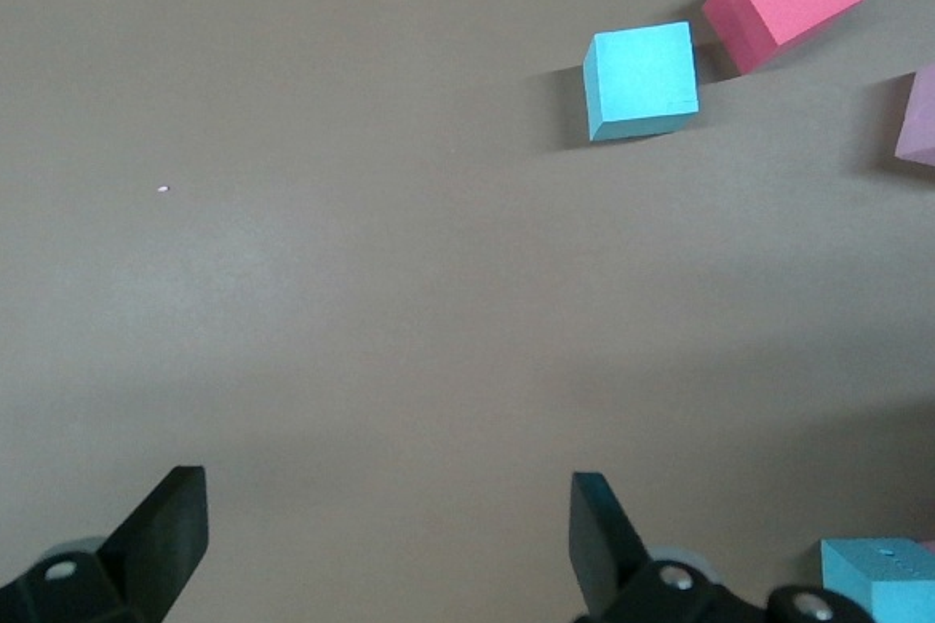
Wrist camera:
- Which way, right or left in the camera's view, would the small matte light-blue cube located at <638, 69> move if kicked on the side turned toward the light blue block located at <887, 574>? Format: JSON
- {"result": "left"}
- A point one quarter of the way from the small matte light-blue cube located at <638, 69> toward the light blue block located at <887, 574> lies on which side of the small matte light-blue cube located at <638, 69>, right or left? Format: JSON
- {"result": "right"}
